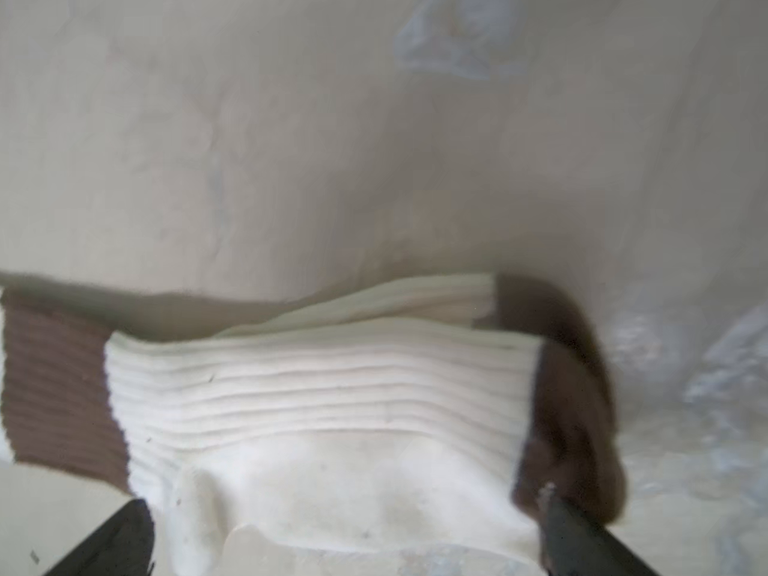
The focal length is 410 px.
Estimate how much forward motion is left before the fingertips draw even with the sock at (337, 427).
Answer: approx. 3.7 cm
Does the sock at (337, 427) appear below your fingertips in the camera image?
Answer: no
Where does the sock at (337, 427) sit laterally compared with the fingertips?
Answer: left by 0.4 cm
